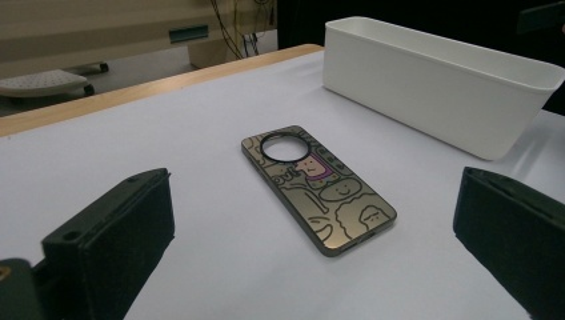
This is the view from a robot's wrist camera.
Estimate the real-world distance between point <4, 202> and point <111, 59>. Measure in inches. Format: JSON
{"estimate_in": 50.0}
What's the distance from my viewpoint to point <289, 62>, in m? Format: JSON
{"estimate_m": 0.547}
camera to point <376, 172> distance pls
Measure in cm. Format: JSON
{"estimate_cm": 30.4}
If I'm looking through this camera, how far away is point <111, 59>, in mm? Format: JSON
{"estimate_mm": 1291}
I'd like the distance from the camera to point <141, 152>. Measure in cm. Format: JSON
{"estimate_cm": 31.2}
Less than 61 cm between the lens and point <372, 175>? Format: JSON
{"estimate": true}
